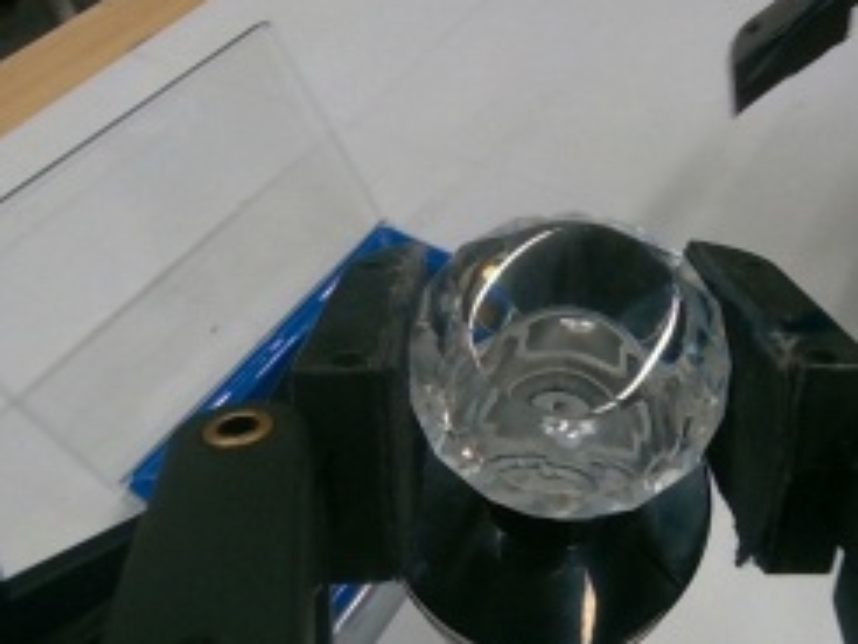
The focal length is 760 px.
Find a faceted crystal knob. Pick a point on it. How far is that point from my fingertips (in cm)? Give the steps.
Where the fingertips would meet: at (549, 325), depth ≈ 10.8 cm
Faceted crystal knob: at (569, 337), depth ≈ 9.5 cm
Forward = object depth - fingertip depth = 9.5 - 10.8 = -1.3 cm
Right of the fingertips ≈ 0.2 cm
Down from the fingertips ≈ 0.2 cm
Total distance = √(forward² + right² + down²) = √((-1.3)² + 0.2² + 0.2²) = 1.3 cm
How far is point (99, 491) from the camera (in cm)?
25.0
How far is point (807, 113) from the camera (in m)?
0.359
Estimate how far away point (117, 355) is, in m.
0.282
